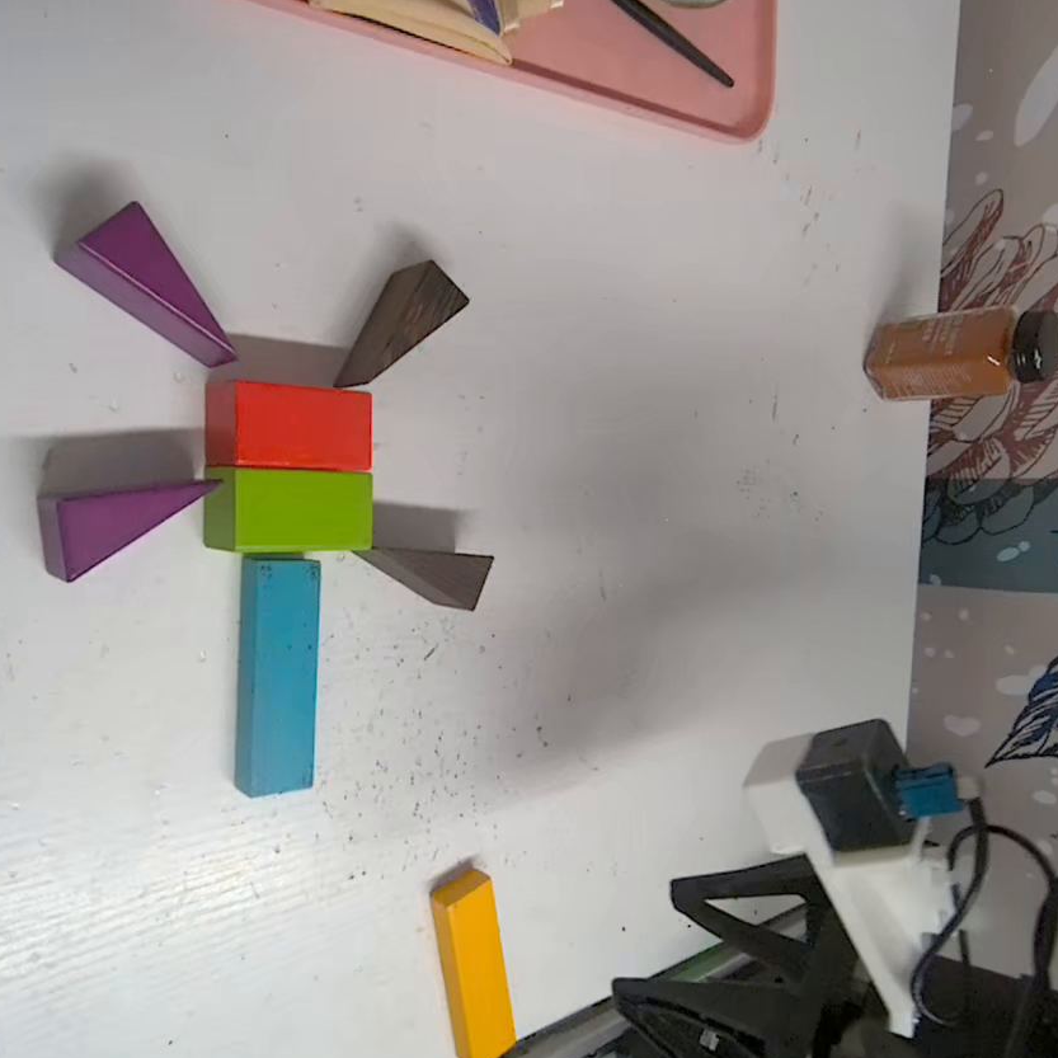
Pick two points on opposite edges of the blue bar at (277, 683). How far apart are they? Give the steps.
Real size ≈ 9.0 cm
Endpoints: (274, 793), (281, 558)
Size in pixels = √((281 − 274)² + (793 − 558)²) = 235 px
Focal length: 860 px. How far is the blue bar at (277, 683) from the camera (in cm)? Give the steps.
Depth = focal length × real size ÷ size in pixels = 860 × 9.0 ÷ 235 = 32.9 cm
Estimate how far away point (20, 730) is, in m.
0.305
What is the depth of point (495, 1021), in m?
0.434
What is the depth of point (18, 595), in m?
0.301
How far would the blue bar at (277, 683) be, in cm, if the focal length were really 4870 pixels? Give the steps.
Depth = focal length × real size ÷ size in pixels = 4870 × 9.0 ÷ 235 = 186.5 cm
